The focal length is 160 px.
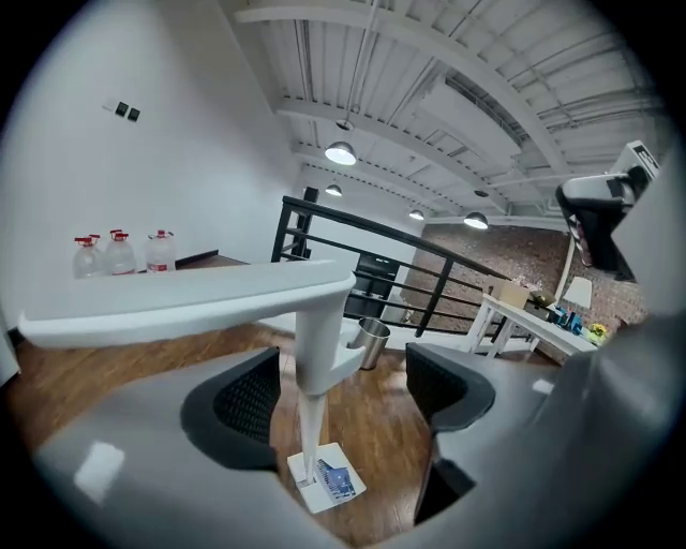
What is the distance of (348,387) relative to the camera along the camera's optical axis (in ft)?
2.855

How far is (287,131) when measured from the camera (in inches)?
114.82

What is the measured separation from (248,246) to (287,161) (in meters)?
2.503

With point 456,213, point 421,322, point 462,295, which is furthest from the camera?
point 456,213

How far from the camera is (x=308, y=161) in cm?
506.7

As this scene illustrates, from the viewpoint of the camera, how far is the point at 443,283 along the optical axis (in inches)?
52.95

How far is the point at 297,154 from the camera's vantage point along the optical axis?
4.204m

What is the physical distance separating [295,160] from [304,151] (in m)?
0.507

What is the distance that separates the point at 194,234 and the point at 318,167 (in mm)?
5231

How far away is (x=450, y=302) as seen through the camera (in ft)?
14.471

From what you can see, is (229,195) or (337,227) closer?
(229,195)

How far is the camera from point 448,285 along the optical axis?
478.1cm

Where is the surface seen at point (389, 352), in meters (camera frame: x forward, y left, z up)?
(1.316, -0.402, -0.738)

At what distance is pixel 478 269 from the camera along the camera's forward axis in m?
1.350

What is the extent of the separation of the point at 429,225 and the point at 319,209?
6.921 metres

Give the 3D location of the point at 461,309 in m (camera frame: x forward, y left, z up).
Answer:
(3.958, -3.334, -1.150)

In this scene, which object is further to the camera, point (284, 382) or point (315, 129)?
point (315, 129)

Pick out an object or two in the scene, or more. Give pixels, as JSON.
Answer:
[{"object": "dustpan handle", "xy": [318, 323]}]
